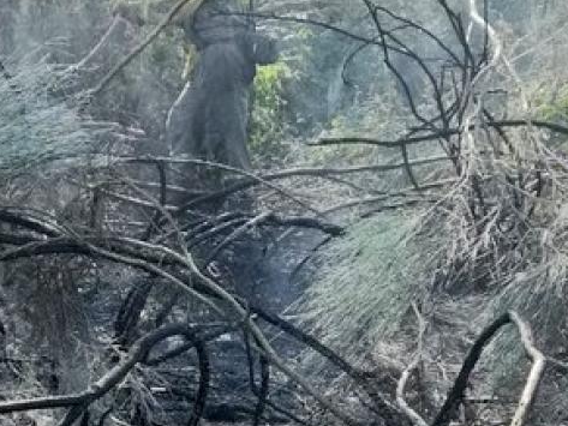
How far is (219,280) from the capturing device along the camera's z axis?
16.7 feet

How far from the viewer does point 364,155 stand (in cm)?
616

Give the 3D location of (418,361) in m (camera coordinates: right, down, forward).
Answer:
(0.40, 0.45, 3.95)

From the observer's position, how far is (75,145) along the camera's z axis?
12.0ft

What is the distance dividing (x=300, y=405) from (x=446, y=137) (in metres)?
1.17

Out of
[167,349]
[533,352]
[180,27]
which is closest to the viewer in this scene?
[533,352]

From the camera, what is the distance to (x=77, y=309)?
4.07 m

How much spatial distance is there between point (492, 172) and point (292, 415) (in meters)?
1.14

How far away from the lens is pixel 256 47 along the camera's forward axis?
7316mm

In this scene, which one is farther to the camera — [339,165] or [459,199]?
[339,165]

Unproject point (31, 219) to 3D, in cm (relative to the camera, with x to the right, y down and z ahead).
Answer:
(-75, 2, 377)

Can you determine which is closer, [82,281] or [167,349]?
[82,281]

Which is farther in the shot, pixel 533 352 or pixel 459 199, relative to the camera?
pixel 459 199

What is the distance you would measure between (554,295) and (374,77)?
5.28 m

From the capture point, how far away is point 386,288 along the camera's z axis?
4237mm

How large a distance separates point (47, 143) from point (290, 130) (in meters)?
5.13

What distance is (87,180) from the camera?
413cm

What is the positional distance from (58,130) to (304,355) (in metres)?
1.57

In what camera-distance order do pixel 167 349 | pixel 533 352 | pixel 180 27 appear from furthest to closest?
1. pixel 180 27
2. pixel 167 349
3. pixel 533 352

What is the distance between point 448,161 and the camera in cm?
517

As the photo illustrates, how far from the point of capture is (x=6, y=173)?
3.49 metres

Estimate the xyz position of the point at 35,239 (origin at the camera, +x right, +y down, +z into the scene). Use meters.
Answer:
(-0.73, 0.08, 3.74)

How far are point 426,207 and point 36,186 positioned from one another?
1.42m
